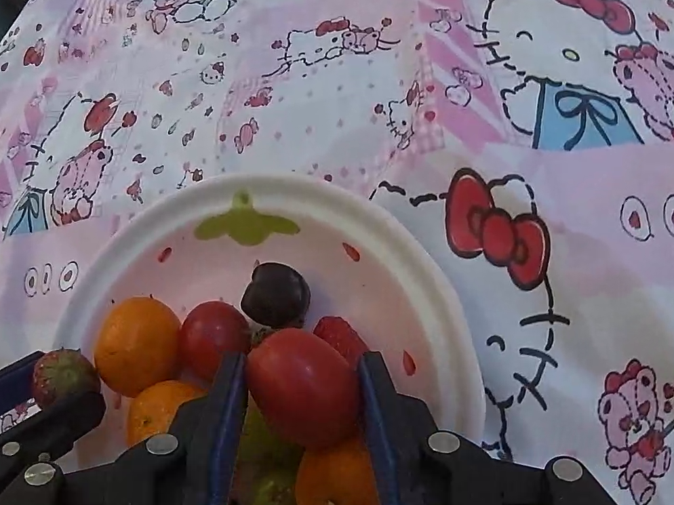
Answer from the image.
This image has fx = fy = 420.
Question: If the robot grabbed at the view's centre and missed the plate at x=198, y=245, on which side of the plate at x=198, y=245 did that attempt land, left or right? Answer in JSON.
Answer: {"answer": "right"}

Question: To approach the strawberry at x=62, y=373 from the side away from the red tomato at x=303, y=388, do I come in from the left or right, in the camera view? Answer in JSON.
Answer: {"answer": "left"}

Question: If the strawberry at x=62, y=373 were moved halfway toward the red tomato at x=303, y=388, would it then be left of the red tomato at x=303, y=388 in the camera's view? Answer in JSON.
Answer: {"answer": "yes"}

